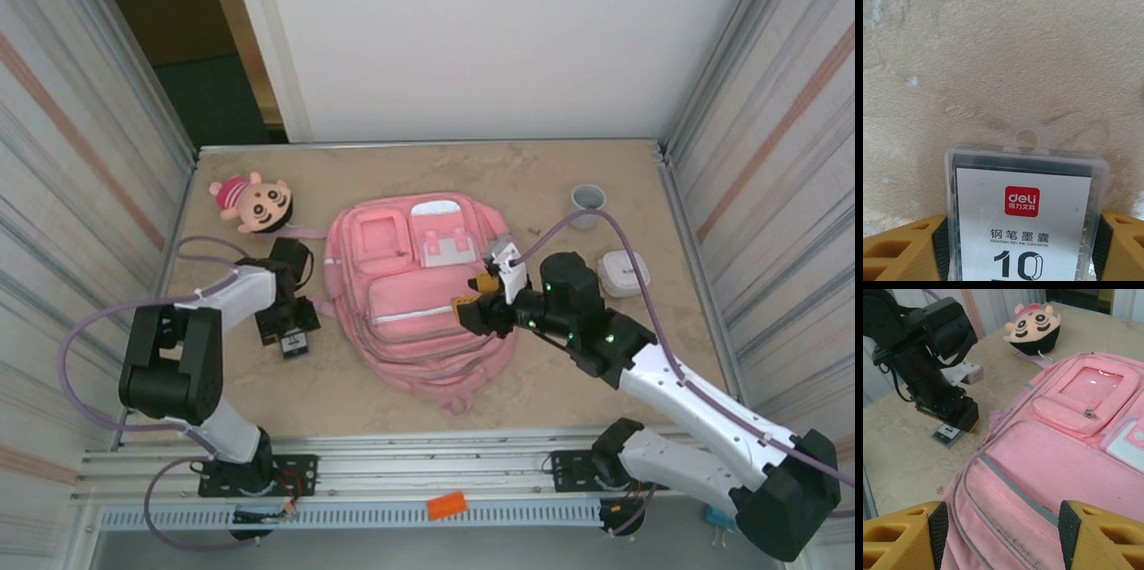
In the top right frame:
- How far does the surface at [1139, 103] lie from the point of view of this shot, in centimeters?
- 7.3 centimeters.
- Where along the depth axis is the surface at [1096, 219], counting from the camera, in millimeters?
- 76 millimeters.
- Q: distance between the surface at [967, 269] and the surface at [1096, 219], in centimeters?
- 5.0 centimeters.
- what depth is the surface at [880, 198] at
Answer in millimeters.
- 99 millimeters.
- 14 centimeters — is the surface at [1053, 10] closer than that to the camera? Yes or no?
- Yes.
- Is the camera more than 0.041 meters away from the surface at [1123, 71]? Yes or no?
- Yes.
